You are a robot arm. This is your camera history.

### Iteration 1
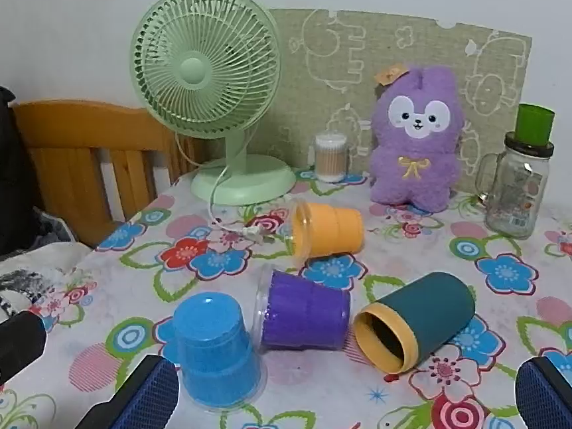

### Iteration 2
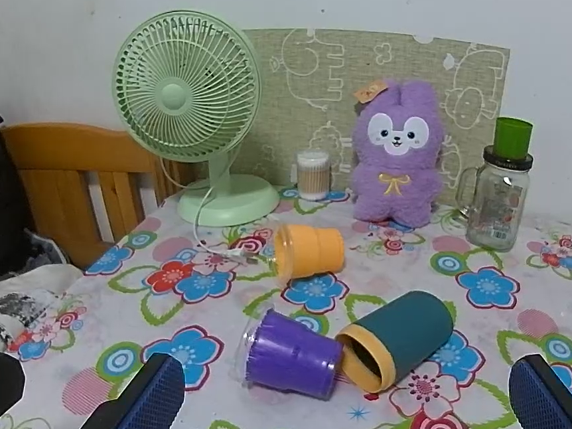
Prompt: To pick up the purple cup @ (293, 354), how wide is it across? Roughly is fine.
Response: ~8 cm

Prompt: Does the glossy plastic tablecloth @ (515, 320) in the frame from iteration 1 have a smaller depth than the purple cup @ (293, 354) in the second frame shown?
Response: No

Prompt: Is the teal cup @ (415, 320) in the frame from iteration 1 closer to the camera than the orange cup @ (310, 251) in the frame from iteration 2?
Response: Yes

